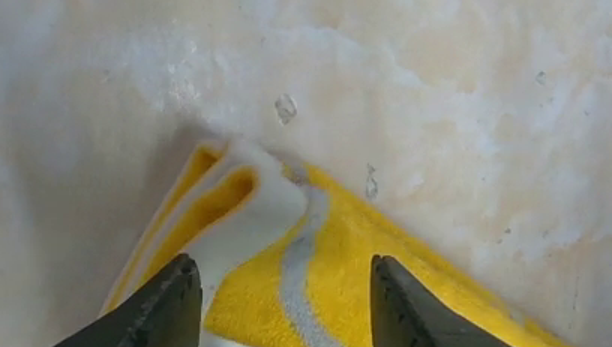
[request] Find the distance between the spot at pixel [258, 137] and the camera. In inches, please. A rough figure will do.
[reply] about 7 inches
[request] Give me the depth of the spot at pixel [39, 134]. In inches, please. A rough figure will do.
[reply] about 6 inches
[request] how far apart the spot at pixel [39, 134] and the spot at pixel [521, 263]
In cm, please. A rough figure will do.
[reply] about 17 centimetres
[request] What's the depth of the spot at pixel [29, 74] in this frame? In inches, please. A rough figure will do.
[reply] about 5 inches
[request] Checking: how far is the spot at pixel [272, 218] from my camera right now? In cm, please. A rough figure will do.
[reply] about 16 centimetres
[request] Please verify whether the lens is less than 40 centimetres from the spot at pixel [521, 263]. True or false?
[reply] true
